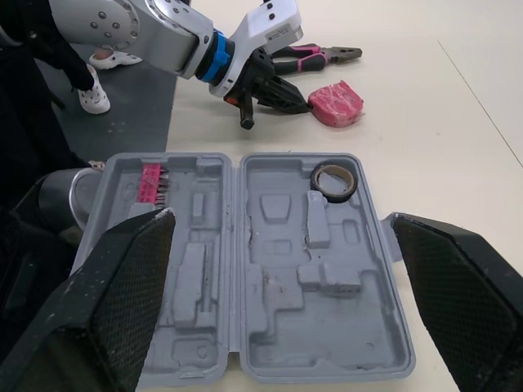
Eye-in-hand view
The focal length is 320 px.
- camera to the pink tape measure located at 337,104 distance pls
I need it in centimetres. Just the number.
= 36.5
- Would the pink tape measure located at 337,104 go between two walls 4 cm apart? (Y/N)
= N
